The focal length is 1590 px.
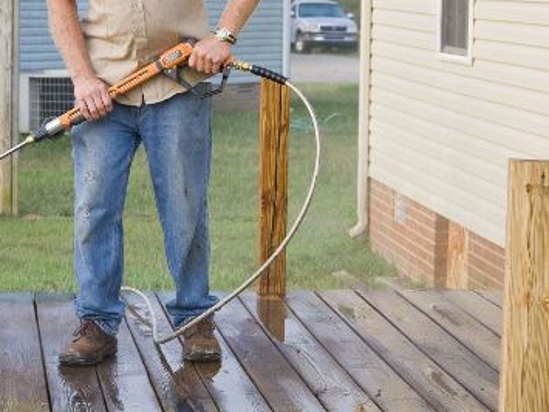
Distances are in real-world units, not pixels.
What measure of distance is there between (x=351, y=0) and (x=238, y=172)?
53.0 metres

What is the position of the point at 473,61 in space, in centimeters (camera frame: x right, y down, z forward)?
(119, -86, 952)

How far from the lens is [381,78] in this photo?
11.9 m

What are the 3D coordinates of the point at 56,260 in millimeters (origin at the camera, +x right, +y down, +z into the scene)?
(-1430, 361, 10375)

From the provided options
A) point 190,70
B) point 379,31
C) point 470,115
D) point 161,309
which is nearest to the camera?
point 190,70

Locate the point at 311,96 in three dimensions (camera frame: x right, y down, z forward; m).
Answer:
(0.59, -1.75, 25.50)

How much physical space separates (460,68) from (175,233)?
4932 mm

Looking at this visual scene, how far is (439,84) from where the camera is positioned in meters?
10.3

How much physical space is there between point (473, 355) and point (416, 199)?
17.8ft

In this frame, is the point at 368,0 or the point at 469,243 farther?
the point at 368,0

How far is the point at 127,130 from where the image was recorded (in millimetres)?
5161

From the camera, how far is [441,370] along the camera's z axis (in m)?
5.24

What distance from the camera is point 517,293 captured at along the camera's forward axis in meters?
3.30

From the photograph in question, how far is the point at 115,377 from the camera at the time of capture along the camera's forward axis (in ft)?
16.6

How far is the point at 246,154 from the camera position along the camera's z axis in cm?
1689

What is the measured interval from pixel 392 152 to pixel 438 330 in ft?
19.1

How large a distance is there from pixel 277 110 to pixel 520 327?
2871mm

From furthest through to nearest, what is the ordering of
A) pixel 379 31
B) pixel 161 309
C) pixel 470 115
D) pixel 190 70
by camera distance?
pixel 379 31, pixel 470 115, pixel 161 309, pixel 190 70

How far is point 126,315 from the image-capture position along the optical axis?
6.04 m

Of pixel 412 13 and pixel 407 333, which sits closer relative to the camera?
pixel 407 333

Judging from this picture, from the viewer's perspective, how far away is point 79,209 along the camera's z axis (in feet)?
17.1

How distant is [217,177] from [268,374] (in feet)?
32.6

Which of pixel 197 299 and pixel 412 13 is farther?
pixel 412 13
